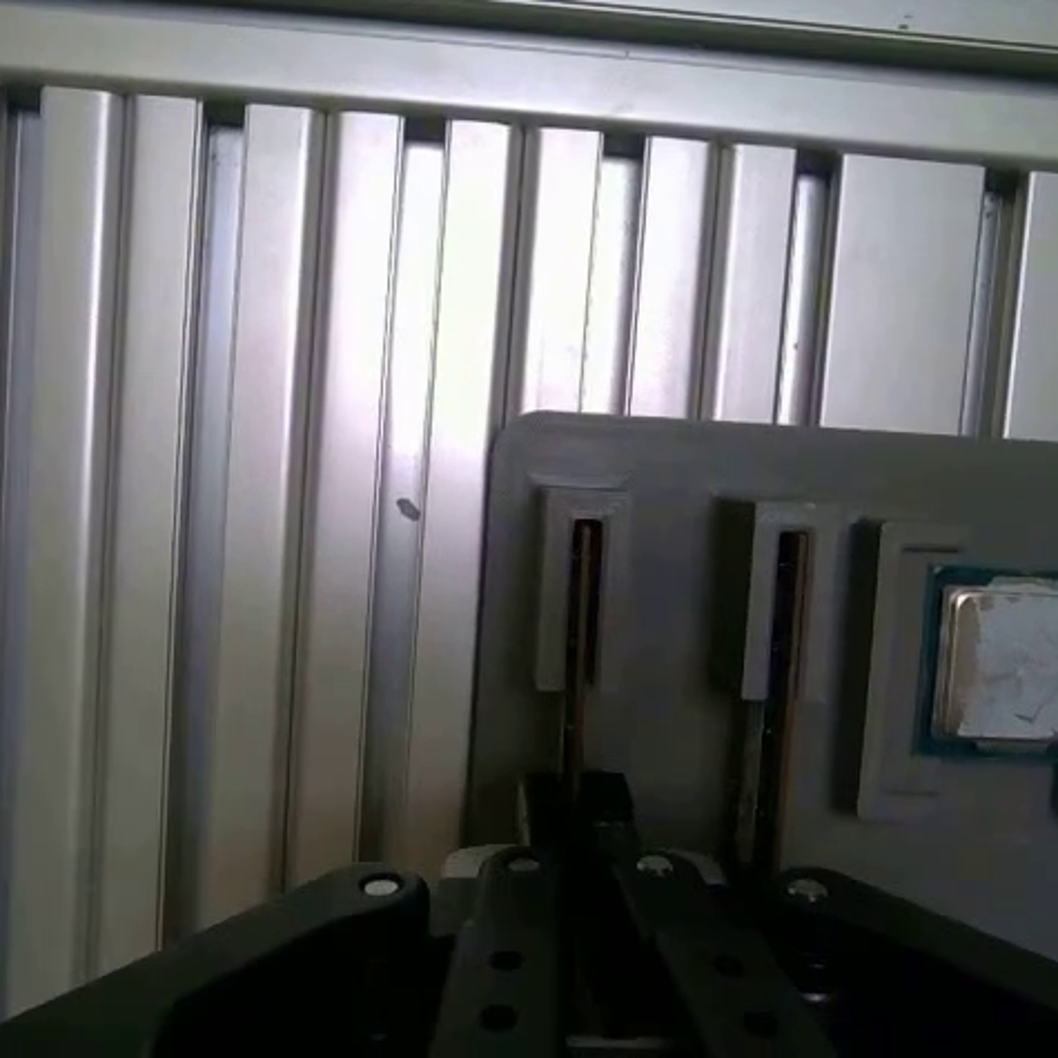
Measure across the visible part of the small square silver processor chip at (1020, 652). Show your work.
Physical size ~ 3.3 cm
Edge pixels: (1013, 750), (1026, 579)
Size in the image = sqrt((1026 - 1013)**2 + (750 - 579)**2) = 171 px
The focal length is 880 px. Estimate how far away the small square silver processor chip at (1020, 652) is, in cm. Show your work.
Depth = focal length * physical size / size in the image = 880 * 3.3 / 171 = 17.0 cm
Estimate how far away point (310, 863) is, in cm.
18.2
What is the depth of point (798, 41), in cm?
17.8
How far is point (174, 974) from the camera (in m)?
0.09
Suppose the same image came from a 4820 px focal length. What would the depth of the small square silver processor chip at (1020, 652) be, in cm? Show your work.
Depth = focal length * physical size / size in the image = 4820 * 3.3 / 171 = 93.0 cm
